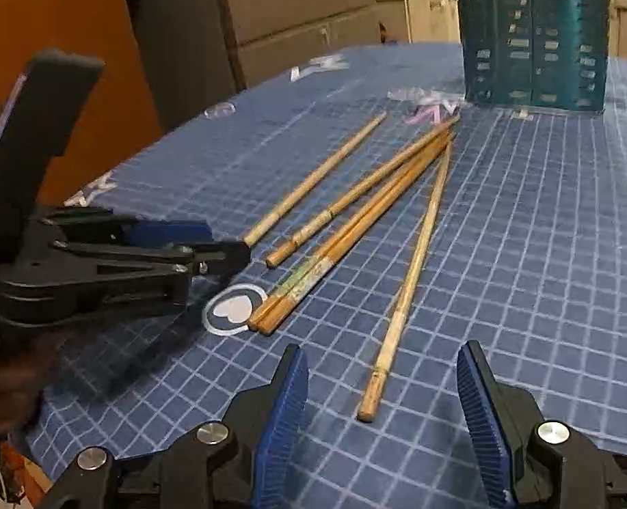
Please tell me the depth of the utensil holder at (534, 42) as seen from the camera. Answer in inches. Tell me briefly.
The camera is 12.2 in from the utensil holder at (534, 42).
i need the depth for the surface at (383, 124)
Answer in inches. Tell me briefly.
It's 14.8 in away.
Of the surface at (389, 95) and the surface at (414, 285), which is a longer way from the camera? Tell me briefly.
That's the surface at (389, 95).
I need to know which of the surface at (395, 0) and the surface at (580, 143) is farther from the camera. Tell me briefly.
My answer is the surface at (395, 0).
Assess if the surface at (236, 68) is at a larger distance from the camera than the surface at (176, 422). (Y/N)
Y
